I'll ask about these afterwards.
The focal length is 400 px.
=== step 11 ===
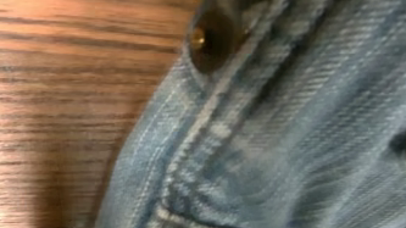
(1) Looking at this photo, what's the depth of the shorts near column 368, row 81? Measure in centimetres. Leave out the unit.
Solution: 7.6
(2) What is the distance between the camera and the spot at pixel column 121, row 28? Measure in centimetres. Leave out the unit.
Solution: 7.0
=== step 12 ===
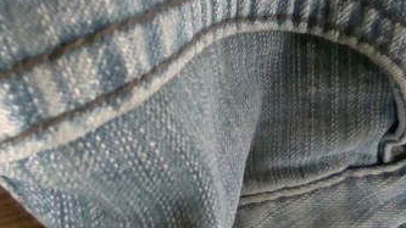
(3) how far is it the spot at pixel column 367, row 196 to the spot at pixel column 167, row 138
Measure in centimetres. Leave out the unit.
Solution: 6.0
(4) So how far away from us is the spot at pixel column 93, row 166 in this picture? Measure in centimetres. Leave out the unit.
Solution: 5.9
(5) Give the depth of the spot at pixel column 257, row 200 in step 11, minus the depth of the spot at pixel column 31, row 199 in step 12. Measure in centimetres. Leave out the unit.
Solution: 2.3
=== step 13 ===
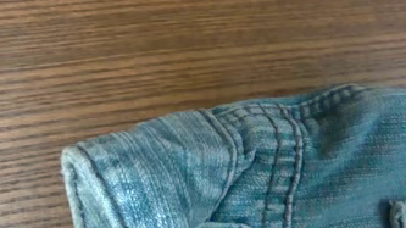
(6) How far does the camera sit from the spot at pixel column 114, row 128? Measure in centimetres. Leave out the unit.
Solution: 12.0
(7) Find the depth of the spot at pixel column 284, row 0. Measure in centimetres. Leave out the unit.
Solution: 14.0
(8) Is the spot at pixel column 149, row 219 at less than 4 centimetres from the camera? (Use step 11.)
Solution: no
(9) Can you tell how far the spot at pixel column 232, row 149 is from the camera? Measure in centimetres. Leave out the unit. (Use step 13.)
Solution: 12.4
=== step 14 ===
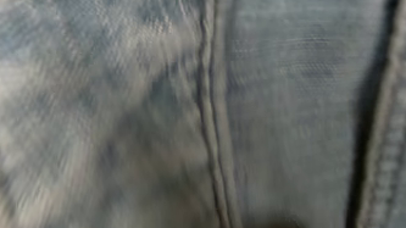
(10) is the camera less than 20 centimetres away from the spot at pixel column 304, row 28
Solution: yes
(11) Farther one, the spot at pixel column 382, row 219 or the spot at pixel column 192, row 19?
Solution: spot at pixel column 382, row 219
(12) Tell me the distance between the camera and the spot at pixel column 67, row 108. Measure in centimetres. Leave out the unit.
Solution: 7.6
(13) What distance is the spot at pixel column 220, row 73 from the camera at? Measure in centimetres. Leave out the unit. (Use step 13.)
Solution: 13.1
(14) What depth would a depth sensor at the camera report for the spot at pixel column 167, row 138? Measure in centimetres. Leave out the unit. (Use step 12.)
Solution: 6.2
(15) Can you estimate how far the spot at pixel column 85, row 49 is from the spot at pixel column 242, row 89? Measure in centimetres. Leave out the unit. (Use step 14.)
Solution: 3.4
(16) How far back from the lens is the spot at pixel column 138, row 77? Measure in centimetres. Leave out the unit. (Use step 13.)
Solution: 12.4
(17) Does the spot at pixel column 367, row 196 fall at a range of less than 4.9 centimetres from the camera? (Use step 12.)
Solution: no
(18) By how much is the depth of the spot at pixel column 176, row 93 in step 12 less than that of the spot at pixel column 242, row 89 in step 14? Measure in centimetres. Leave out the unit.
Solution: 2.4
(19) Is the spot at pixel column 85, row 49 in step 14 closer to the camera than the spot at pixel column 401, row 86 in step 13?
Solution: yes
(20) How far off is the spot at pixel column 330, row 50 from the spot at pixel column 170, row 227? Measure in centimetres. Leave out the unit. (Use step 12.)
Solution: 4.5
